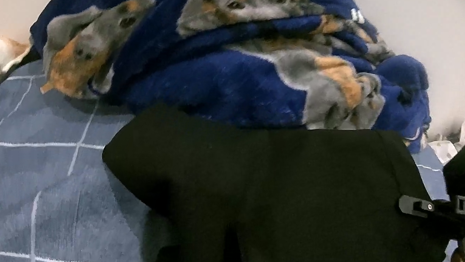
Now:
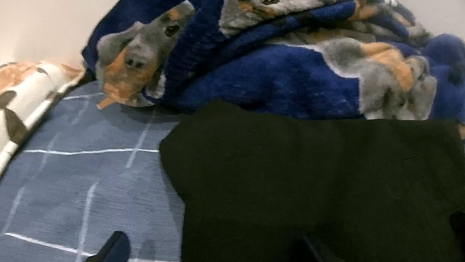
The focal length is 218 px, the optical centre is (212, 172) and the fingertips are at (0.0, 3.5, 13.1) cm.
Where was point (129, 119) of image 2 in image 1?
[72, 108]
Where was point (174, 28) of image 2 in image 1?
[130, 20]
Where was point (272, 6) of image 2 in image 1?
[236, 11]
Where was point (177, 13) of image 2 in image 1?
[136, 5]
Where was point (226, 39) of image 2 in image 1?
[181, 40]
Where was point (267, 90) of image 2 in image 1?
[213, 95]
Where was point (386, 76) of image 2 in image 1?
[335, 93]
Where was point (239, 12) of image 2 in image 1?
[200, 13]
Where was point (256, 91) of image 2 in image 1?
[202, 95]
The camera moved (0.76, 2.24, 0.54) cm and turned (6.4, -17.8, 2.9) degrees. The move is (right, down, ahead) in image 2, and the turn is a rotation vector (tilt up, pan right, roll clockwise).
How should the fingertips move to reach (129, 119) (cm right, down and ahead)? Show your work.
Same point in image 1: (72, 108)
Lens distortion: too large to triangulate
Depth by eye ≈ 23.9 cm
Right of the camera ≈ -9.8 cm
Down from the camera ≈ -6.3 cm
Offset = (right, down, depth) − fingertips = (-9.8, -6.3, 23.9) − (0.0, 3.5, 13.1) = (-9.8, -9.8, 10.8) cm
Between the fingers? no
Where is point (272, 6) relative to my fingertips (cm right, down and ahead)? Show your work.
Same point in image 1: (236, 11)
Lens distortion: too large to triangulate
Depth by eye ≈ 14.1 cm
Right of the camera ≈ 5.1 cm
Down from the camera ≈ -14.2 cm
Offset = (right, down, depth) − fingertips = (5.1, -14.2, 14.1) − (0.0, 3.5, 13.1) = (5.1, -17.7, 1.0) cm
Between the fingers? no
